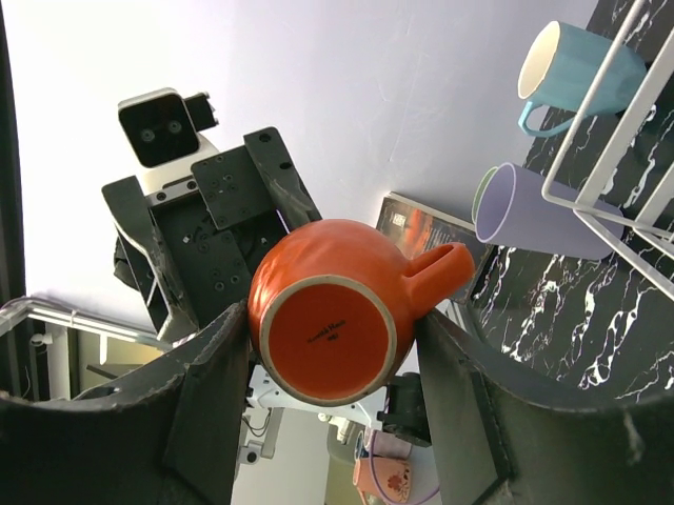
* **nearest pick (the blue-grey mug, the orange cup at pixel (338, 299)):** orange cup
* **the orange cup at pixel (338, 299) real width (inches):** 2
